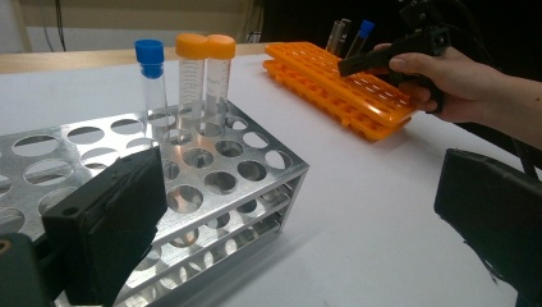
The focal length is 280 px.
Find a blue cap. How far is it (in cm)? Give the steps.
Pixel: (150, 47)
Endpoints: (148, 40), (152, 77)
Size in the image = sqrt((152 - 148)**2 + (77 - 40)**2) = 37 px
Actual size ~ 2.1 cm
Distance from the camera = focal length * actual size / size in the image = 280 * 2.1 / 37 = 15.9 cm
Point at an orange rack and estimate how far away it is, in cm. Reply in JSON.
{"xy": [359, 100], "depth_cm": 37.6}
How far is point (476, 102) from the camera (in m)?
0.34
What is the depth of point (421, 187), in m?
0.34
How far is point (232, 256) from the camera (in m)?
0.20
